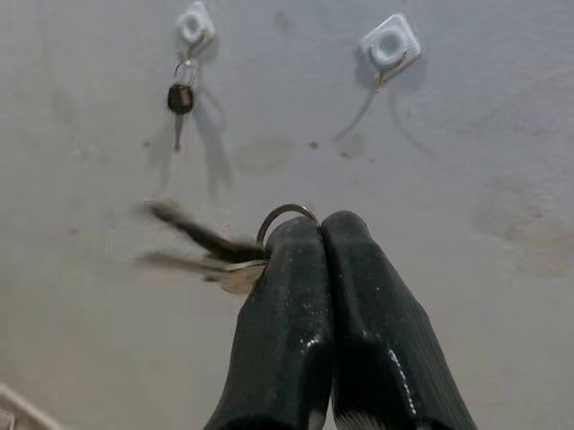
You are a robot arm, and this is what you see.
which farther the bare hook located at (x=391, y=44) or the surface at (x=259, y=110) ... The surface at (x=259, y=110)
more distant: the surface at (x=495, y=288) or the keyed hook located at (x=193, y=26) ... The keyed hook located at (x=193, y=26)
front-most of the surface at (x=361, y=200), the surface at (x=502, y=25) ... The surface at (x=502, y=25)
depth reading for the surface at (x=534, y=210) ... 0.330 m
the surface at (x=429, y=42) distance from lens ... 0.329 m
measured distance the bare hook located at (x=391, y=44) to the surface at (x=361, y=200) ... 0.158 m
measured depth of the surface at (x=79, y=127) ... 0.570 m
